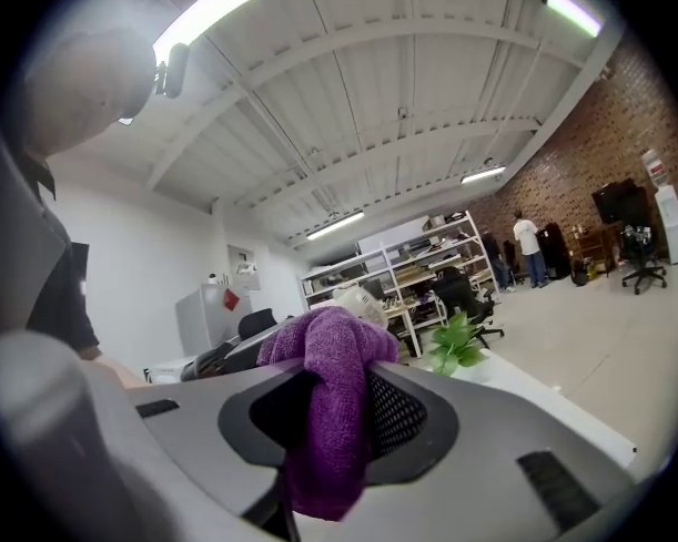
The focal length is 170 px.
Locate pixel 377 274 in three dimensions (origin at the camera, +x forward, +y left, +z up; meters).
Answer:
(3.246, -0.766, -0.066)

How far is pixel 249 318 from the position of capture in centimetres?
114.4

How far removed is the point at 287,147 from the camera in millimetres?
1478

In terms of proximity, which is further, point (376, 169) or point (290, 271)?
point (290, 271)

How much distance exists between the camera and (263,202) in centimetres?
240.3

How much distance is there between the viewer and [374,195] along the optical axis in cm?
321.0

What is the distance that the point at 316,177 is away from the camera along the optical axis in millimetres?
2208

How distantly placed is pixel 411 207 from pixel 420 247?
100.5cm

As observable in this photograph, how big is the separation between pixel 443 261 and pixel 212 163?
12.742 ft

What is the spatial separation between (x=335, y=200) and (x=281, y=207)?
1014 millimetres

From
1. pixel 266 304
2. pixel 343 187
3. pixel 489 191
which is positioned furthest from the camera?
pixel 489 191

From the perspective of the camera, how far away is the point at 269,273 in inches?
98.81

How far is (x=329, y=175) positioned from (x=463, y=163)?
2.833m

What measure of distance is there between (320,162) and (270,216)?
52.30 inches

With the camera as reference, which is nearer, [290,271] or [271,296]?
[271,296]

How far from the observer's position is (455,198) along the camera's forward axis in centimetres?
326.7

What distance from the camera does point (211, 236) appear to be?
1776mm

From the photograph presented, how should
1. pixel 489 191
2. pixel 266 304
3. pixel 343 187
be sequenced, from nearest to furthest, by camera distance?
pixel 266 304
pixel 343 187
pixel 489 191

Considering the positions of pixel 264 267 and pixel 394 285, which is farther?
pixel 394 285

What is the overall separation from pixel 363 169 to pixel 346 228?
71.30 inches

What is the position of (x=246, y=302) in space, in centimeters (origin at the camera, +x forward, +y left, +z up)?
(142.1, 84.9, -28.6)

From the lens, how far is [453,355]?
1.036 ft

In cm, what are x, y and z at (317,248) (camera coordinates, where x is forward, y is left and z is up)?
(405.5, 51.7, 54.3)
